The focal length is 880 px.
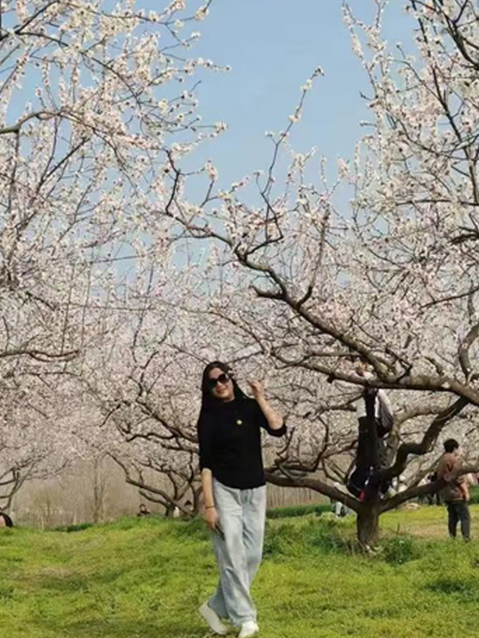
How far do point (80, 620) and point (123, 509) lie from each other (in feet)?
141

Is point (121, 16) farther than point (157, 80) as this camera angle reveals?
No

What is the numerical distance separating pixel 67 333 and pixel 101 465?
120 feet

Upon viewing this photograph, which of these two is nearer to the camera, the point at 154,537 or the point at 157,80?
the point at 157,80

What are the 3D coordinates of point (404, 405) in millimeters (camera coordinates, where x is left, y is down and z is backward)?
(-3512, 1852, -19102)

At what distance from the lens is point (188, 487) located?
3180cm

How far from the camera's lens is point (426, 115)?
8.96 metres

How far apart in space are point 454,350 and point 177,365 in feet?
28.1

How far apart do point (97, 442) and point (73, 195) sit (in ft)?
72.2

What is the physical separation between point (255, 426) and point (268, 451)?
15630mm

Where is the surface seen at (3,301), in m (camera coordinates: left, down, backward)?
(3.34, -0.25, -12.18)

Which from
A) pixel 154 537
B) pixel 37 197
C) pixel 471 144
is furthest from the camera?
pixel 154 537

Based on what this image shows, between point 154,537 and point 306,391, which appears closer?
point 306,391

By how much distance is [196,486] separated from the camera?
26.3 metres

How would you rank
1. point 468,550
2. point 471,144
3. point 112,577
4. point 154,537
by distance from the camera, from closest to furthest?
point 471,144 < point 468,550 < point 112,577 < point 154,537

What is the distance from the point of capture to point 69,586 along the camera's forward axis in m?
13.9

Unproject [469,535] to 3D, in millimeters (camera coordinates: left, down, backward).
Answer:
(-4832, 4565, -18844)

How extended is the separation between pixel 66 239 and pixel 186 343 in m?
8.91

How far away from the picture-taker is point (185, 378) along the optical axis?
21906 millimetres

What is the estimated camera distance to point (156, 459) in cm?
3187

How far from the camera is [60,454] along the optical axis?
34790 mm

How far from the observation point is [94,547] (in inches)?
881

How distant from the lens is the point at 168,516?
30.4 meters
